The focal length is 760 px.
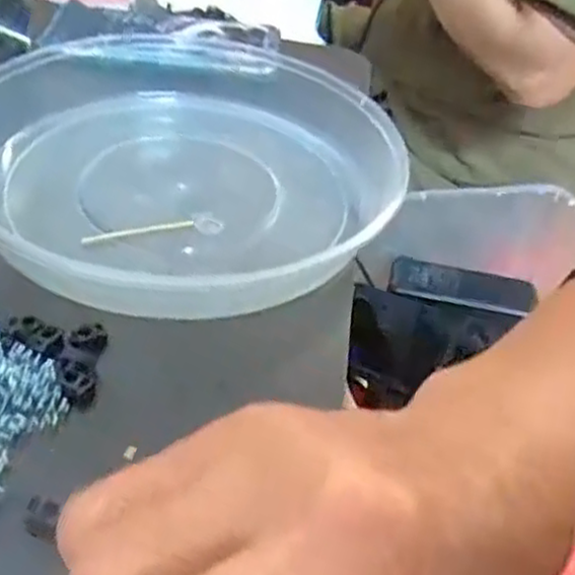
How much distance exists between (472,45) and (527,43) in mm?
61

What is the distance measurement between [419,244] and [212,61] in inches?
13.00

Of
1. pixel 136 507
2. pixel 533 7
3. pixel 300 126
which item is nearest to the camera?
pixel 136 507

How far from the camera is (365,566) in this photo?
0.13 meters

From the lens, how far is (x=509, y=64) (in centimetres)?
69.1

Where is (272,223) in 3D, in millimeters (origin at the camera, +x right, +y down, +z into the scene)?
(-8, -35, 410)

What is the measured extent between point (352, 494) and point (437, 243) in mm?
639

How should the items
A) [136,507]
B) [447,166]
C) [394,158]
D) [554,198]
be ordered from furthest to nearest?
1. [447,166]
2. [554,198]
3. [394,158]
4. [136,507]

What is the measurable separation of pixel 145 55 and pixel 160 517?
40.9cm

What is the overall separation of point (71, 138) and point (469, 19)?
40.5cm

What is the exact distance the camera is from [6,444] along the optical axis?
0.917 ft

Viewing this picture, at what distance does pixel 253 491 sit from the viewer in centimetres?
15.1

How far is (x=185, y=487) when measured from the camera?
160mm

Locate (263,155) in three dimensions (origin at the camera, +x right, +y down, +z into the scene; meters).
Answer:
(-0.015, -0.079, 0.452)

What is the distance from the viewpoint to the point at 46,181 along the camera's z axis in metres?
0.44

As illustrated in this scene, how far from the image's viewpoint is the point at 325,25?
3.600 feet

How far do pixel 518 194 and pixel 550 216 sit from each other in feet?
0.12

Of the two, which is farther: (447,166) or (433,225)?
(447,166)

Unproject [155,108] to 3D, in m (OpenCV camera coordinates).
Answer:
(-0.084, -0.115, 0.481)

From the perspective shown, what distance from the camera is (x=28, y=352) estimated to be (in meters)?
0.31

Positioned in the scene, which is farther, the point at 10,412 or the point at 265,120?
the point at 265,120

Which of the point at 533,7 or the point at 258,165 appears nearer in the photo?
the point at 258,165

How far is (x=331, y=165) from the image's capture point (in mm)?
443
